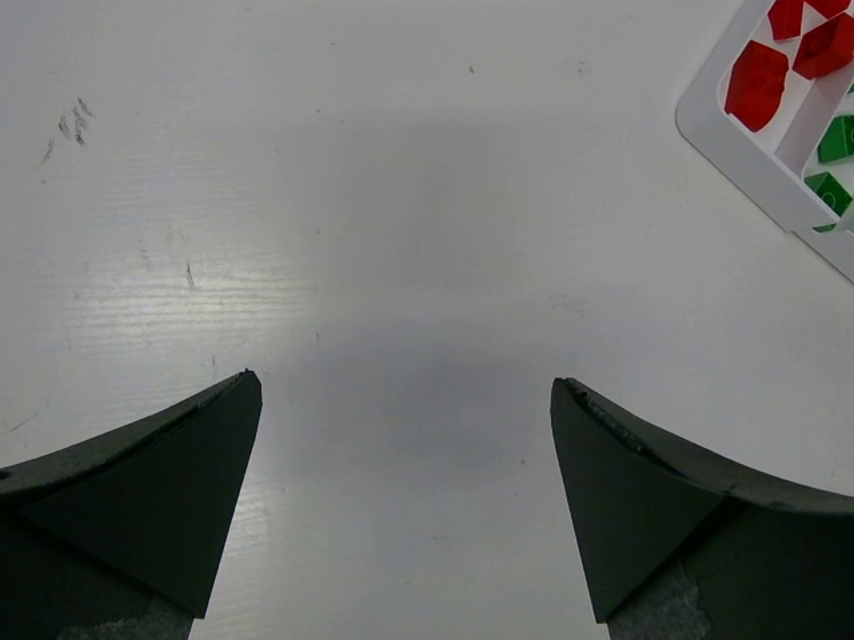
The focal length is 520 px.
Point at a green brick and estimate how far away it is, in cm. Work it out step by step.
Position in the image: (825, 186)
Endpoints: (814, 175), (846, 207)
Apparent span = √((846 - 814)² + (207 - 175)²) = 45 px
True span ≈ 3.4 cm
Depth = focal length × true span / apparent span = 520 × 3.4 / 45 = 39.3 cm
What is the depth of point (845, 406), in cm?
42.3
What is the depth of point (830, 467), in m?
0.420
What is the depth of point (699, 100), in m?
0.360
